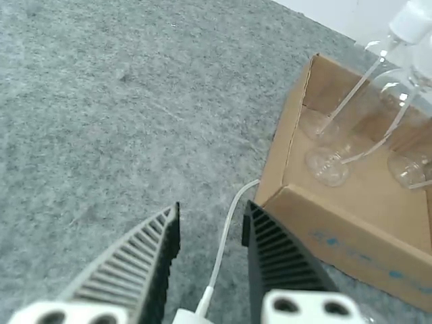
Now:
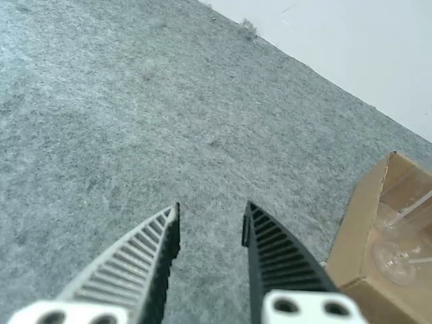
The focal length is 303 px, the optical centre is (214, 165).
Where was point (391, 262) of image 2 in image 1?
[324, 167]
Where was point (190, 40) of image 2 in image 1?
out of view
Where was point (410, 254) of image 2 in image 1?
[342, 155]
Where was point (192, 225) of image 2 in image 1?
[111, 170]
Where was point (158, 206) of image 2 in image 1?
[67, 158]
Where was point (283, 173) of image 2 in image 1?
[208, 98]
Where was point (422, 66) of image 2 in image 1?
out of view
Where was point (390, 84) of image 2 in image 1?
out of view
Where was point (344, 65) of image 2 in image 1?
out of view
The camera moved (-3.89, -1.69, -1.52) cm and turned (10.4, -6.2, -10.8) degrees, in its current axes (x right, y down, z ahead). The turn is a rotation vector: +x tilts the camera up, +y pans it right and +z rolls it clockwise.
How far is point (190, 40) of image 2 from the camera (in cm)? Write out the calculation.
In image 1: out of view, so can't triangulate
Depth ≈ 42.3 cm
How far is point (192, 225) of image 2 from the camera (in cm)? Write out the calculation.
In image 1: (111, 170)
Lens distortion: small
Without the rotation = (111, 170) rotated by (-10.4, 6.2, 10.8) degrees = (141, 208)
Parallax in x = 141 - 192 = -51 px
Pixels from centre = 141 - 214 = -73 px
Depth = (focal length * move right - pixels from centre * move ahead) / parallax = (303 * (-3.89) - (-73) * (-1.52)) / (-51) = (-1178.67 - 110.96) / (-51) = -1289.63 / (-51) = 25.3 cm
